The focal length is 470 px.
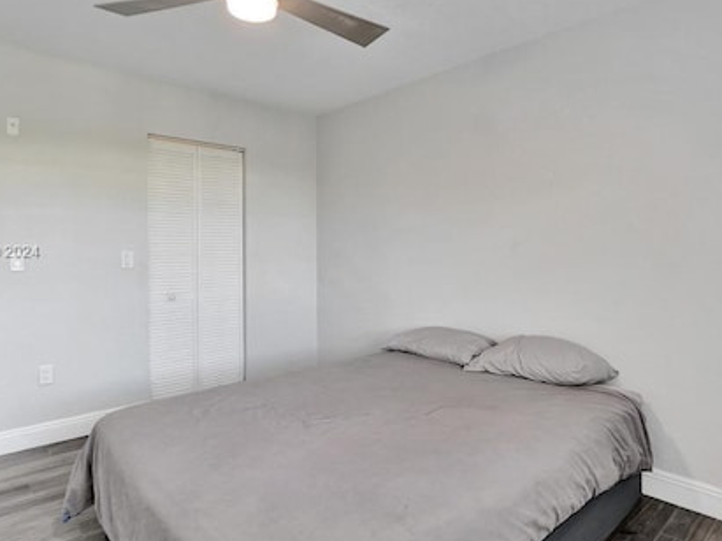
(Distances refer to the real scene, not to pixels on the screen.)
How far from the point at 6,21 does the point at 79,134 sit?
75 centimetres

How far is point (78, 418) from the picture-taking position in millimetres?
3197

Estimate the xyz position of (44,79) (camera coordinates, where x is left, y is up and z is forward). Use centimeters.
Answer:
(202, 123, 298)

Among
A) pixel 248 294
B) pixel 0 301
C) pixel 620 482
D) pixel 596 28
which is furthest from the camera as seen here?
pixel 248 294

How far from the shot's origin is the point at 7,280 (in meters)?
2.91

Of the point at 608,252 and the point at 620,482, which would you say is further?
the point at 608,252

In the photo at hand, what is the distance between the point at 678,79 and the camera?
217 cm

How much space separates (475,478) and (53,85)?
3360 mm

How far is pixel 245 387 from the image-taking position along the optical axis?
235 cm

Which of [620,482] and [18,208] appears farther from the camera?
[18,208]

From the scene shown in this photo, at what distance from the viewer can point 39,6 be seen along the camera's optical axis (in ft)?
7.67

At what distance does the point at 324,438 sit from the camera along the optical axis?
5.78 feet

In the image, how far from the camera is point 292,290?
14.0ft

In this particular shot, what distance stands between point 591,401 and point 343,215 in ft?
8.46

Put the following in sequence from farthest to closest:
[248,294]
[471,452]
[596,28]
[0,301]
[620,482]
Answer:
[248,294], [0,301], [596,28], [620,482], [471,452]

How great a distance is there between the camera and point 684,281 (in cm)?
219

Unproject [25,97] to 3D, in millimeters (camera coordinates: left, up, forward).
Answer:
(2094, 1089, 2923)

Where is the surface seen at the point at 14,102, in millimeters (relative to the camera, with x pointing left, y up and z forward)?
(2137, 1045, 2894)

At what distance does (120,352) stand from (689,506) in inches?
138

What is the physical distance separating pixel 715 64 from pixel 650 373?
149 cm

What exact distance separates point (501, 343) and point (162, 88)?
298 cm

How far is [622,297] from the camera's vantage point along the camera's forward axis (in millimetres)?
2395

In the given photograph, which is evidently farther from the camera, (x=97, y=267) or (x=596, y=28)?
(x=97, y=267)
